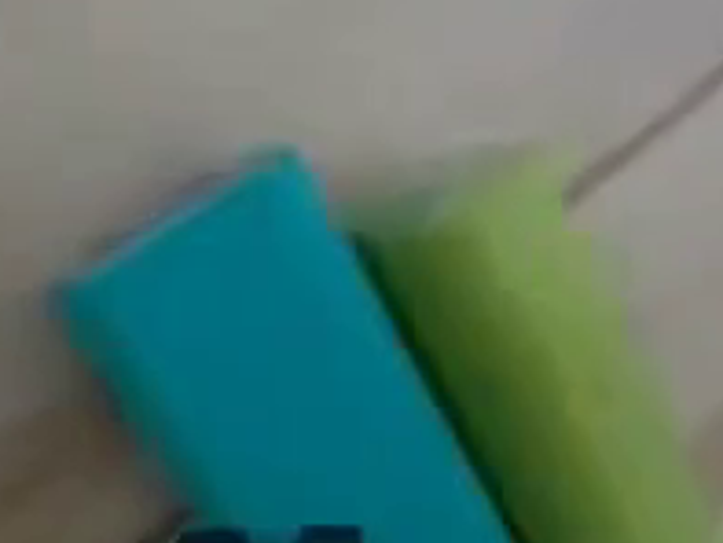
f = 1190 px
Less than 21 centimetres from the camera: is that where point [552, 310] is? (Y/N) Y
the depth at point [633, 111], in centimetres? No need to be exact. roughly 14 centimetres
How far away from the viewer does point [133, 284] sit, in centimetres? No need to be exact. roughly 10 centimetres
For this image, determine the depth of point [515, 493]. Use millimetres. roughly 116 millimetres
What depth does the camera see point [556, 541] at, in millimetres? roughly 117 millimetres
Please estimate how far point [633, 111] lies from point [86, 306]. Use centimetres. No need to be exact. roughly 7 centimetres
